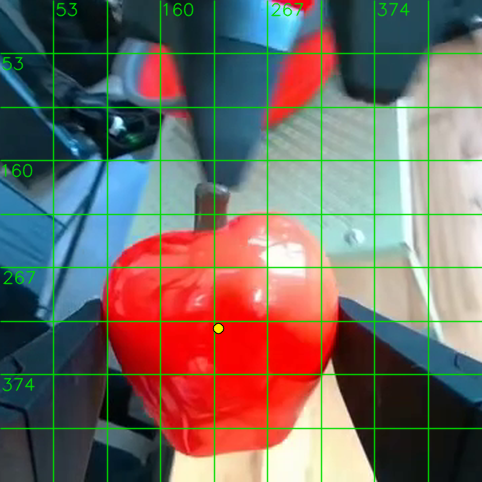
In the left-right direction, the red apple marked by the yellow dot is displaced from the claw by 0.4 cm left.
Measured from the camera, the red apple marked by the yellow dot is 8.4 cm away.
